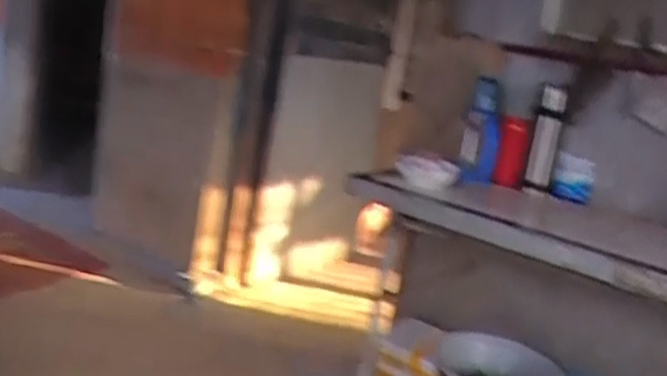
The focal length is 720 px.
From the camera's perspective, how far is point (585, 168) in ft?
6.014

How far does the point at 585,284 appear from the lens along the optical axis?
70.00 inches

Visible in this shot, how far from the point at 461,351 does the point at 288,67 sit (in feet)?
3.342

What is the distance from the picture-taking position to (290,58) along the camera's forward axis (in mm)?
2164

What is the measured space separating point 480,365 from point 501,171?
51.5 centimetres

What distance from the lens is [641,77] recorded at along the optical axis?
171.5cm

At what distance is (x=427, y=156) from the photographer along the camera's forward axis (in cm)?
177.9

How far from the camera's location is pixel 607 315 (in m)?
1.844

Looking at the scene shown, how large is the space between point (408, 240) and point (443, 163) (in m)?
0.371

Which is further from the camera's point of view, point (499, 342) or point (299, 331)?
point (299, 331)

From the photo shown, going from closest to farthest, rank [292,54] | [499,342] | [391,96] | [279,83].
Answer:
[499,342], [292,54], [279,83], [391,96]

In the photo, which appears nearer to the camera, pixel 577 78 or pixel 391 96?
pixel 577 78

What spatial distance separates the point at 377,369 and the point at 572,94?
103.0 centimetres

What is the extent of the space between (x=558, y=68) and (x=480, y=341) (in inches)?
29.87

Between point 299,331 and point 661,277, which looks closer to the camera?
point 661,277

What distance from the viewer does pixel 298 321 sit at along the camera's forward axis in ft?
9.653

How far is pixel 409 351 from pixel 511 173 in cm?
75.3

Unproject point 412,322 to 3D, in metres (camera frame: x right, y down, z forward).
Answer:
(0.257, 0.439, 2.353)

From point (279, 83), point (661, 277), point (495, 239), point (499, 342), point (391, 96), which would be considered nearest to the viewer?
point (661, 277)

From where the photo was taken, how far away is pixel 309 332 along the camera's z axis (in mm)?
2872

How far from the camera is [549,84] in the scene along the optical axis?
5.700 ft

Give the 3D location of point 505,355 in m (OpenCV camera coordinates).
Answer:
(0.454, 0.443, 1.895)

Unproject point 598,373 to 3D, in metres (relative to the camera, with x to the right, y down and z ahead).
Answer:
(0.676, 0.472, 1.831)
